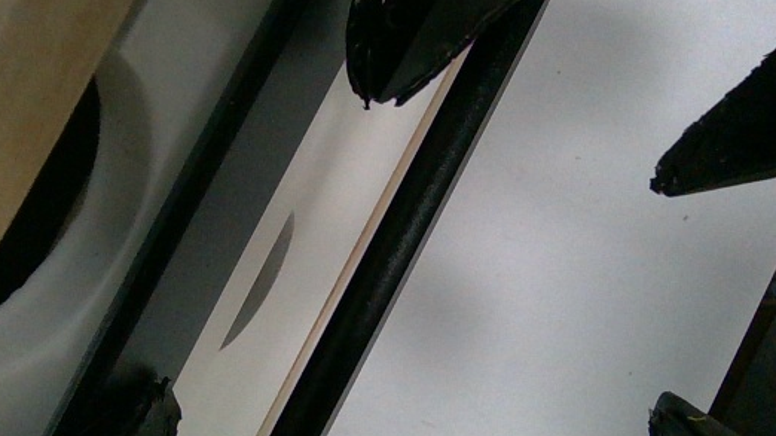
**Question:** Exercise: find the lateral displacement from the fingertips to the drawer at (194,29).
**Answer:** Left by 28 mm.

